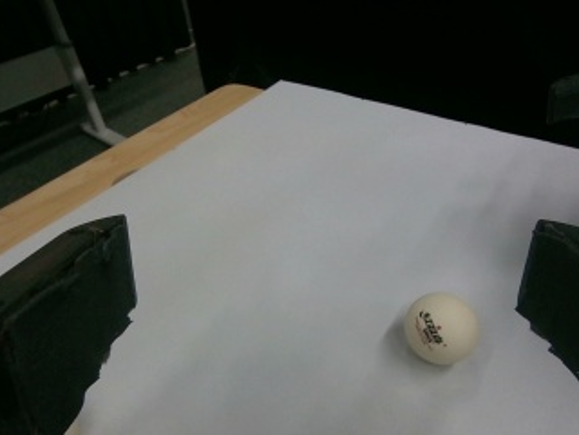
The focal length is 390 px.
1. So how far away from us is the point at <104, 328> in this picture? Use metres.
roughly 0.072 m
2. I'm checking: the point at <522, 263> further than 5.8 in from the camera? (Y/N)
Y
